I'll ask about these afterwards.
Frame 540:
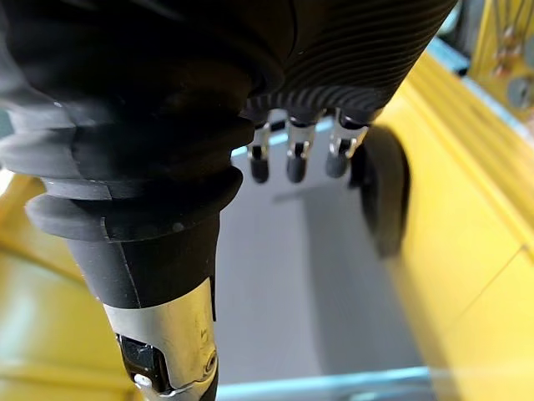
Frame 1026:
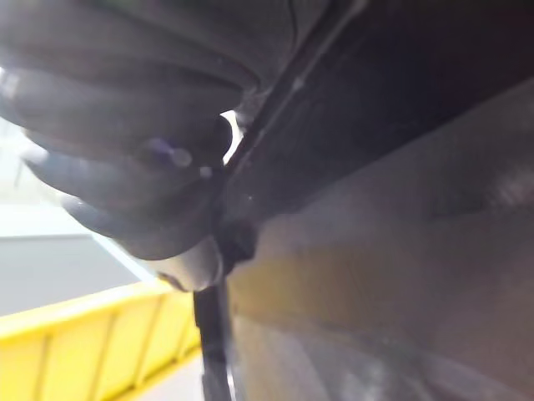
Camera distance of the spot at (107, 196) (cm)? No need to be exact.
About 6 cm from the camera.
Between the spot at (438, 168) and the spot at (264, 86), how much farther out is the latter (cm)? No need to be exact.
Just about 2 cm.
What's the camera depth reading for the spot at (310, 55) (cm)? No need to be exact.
Looks like 6 cm.
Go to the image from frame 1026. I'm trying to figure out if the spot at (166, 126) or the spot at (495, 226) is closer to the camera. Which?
It's the spot at (495, 226).
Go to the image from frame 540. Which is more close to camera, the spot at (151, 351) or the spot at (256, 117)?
The spot at (151, 351) is closer to the camera.
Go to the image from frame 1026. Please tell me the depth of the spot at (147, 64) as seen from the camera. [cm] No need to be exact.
Estimated at 5 cm.
